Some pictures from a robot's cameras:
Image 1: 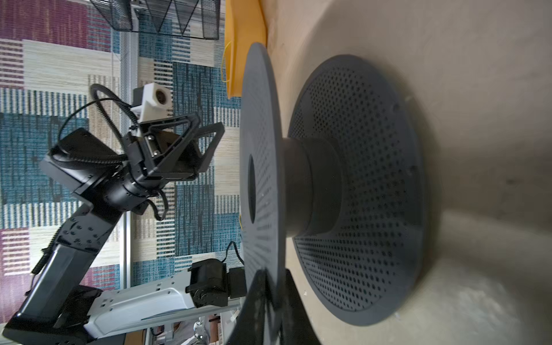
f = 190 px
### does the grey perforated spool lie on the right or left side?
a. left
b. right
b

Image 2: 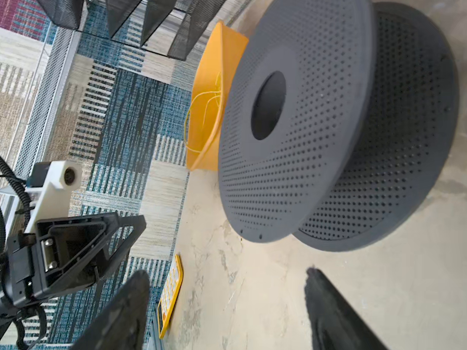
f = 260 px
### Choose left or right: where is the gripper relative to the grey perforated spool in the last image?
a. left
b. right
a

